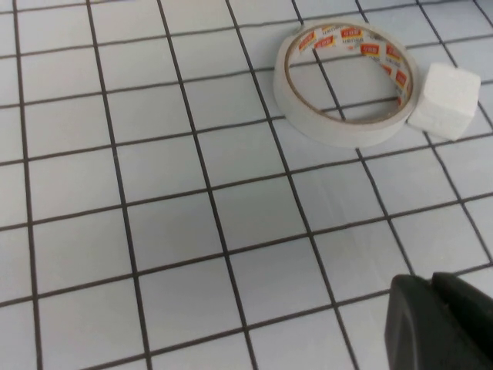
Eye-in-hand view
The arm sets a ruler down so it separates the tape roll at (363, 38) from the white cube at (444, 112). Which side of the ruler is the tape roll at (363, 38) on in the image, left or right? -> left
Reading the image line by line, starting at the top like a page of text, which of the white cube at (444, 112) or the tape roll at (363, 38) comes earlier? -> the tape roll
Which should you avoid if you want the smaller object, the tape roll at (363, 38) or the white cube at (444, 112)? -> the tape roll
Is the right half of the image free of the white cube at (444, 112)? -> no
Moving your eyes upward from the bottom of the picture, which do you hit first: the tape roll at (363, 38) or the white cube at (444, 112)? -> the white cube
